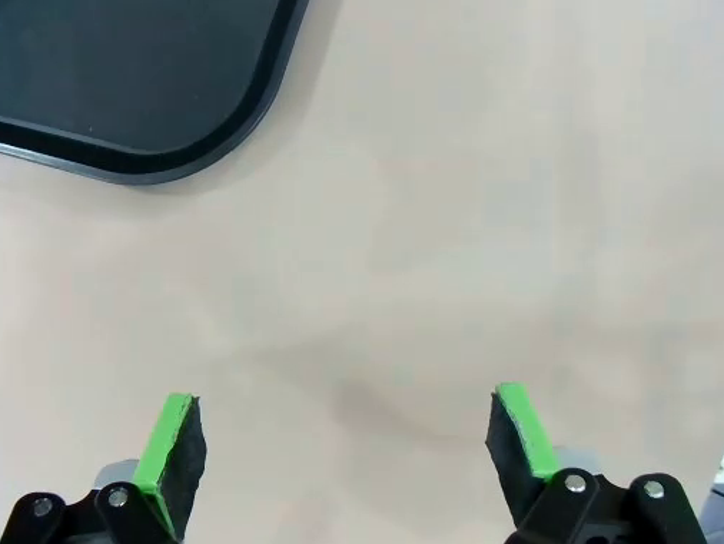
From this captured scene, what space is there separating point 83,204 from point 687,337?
0.986 feet

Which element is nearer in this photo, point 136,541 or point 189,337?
point 136,541

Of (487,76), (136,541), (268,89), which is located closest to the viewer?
(136,541)

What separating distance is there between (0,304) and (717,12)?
0.421m

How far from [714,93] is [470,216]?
0.172 metres

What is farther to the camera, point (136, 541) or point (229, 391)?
point (229, 391)

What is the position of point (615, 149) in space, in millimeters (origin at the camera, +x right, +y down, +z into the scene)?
(123, -58, 226)

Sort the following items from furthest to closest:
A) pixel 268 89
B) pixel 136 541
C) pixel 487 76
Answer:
pixel 487 76 > pixel 268 89 > pixel 136 541

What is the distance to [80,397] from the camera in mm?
203

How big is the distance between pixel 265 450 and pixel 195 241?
0.309 ft

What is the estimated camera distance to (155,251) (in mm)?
205

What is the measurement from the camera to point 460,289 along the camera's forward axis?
8.64 inches

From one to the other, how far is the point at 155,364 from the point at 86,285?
46 mm

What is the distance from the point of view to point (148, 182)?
0.192 m

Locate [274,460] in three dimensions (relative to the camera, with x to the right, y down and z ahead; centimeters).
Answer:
(-3.8, 8.2, 21.4)

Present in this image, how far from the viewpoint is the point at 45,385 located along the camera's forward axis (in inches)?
7.93

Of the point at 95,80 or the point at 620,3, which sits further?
the point at 620,3

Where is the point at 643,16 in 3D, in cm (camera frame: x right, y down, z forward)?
(15.2, -13.5, 22.6)

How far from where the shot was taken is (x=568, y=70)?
0.222 m

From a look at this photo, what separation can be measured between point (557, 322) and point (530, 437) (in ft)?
0.409

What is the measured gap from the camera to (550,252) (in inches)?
8.80

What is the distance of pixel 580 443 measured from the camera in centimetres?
22.9

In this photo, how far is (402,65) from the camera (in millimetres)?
213
